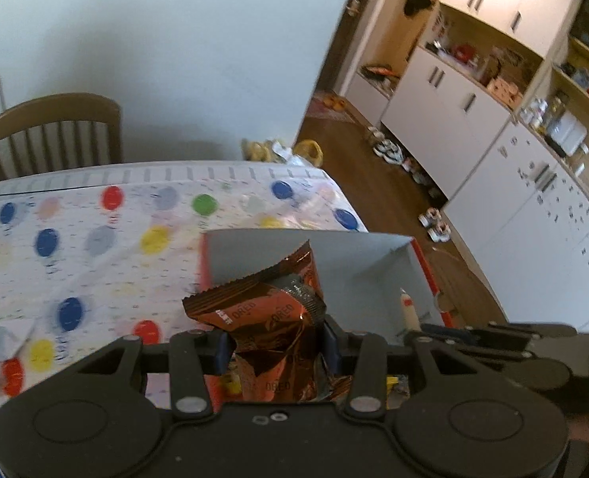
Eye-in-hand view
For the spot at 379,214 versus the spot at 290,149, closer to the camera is the spot at 290,149.
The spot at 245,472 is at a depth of 4.0 centimetres.
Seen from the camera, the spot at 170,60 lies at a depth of 83.0 centimetres.
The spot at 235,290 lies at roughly 13.4 centimetres from the camera.
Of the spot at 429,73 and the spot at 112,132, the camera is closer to the spot at 112,132.
